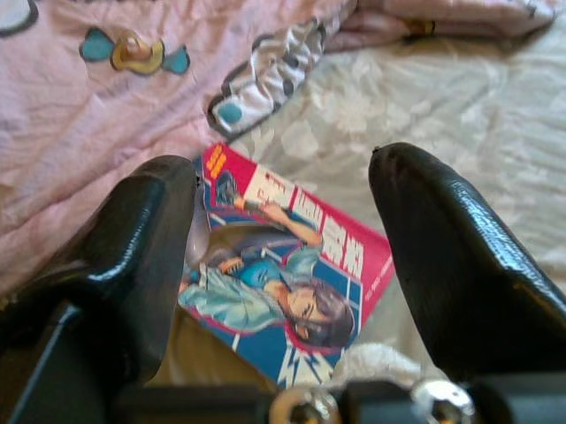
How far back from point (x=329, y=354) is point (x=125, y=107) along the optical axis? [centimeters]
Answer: About 13.9 cm
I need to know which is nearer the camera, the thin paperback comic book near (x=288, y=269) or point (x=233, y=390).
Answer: Point (x=233, y=390)
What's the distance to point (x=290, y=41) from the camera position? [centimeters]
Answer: About 43.0 cm
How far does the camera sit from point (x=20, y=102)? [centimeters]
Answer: About 36.0 cm
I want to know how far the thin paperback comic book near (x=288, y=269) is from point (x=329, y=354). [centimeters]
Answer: About 6.8 cm
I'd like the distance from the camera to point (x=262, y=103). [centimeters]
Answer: About 39.8 cm
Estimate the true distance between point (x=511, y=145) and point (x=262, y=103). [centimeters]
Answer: About 28.5 cm
